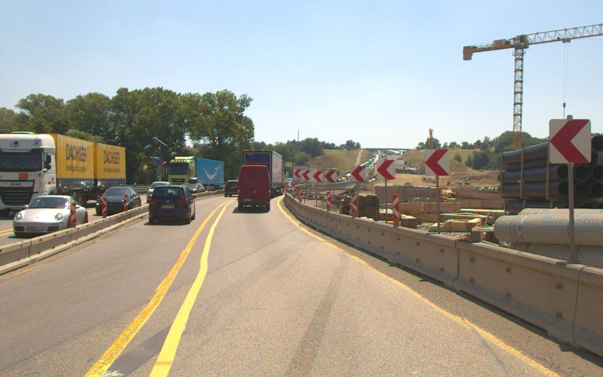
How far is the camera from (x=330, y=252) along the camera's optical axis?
56.3ft

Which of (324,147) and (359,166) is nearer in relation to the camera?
(359,166)

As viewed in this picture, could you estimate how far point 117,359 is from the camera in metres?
6.18

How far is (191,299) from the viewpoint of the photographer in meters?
9.72

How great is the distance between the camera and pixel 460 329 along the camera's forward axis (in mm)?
7686

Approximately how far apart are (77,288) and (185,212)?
17143mm

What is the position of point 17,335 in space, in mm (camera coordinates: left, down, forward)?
(3146, 1548, 7338)

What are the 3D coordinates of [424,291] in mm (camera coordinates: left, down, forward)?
(-1952, 1557, 10563)

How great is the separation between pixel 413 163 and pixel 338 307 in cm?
496

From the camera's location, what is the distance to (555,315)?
7412 millimetres

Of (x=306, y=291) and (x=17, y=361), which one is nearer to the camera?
(x=17, y=361)

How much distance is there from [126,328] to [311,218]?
21.9 meters

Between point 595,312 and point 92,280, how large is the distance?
851 cm

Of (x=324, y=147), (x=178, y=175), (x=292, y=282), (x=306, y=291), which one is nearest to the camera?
(x=306, y=291)

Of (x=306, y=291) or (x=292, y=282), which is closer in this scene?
(x=306, y=291)

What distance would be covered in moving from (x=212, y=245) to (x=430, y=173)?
8.30m

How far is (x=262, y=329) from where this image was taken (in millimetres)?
7597

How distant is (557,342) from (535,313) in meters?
0.98

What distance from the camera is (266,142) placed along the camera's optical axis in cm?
5801

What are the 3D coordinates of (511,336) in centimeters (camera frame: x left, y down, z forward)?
(-227, 153, 718)

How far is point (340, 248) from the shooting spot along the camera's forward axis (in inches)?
723

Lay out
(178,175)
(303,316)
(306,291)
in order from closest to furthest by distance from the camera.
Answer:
(303,316) → (306,291) → (178,175)

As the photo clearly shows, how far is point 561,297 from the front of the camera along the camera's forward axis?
24.2 ft
